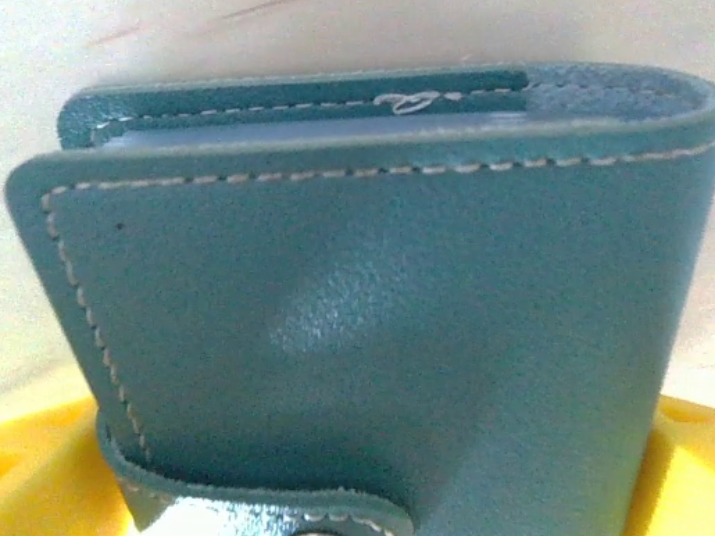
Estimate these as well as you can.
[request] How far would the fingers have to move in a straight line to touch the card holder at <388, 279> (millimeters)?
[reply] approximately 47mm
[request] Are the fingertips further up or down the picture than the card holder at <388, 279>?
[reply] down
